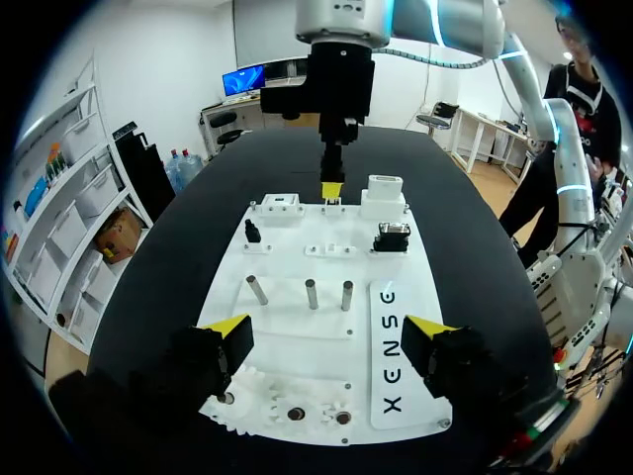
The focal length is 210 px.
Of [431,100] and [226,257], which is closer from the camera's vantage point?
[226,257]

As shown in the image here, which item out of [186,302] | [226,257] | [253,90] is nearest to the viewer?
[186,302]

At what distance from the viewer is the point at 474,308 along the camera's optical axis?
0.18 metres

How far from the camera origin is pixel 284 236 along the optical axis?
268 mm

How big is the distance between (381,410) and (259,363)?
0.11m

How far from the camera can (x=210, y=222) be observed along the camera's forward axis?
0.31 metres

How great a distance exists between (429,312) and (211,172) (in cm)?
53.5

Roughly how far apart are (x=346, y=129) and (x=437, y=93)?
2843 millimetres

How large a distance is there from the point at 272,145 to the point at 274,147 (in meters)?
0.02

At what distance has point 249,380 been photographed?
0.427 ft

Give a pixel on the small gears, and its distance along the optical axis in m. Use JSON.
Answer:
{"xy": [297, 413], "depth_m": 0.097}

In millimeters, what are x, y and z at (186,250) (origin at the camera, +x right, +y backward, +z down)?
(-209, -261, 13)

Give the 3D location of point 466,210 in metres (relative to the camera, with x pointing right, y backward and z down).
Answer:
(0.251, -0.309, -0.057)

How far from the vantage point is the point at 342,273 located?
22.3cm

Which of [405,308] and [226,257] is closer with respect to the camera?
[405,308]

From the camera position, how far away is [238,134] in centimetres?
171.5

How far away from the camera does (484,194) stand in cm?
164.9

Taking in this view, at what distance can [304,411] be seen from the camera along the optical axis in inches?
4.08
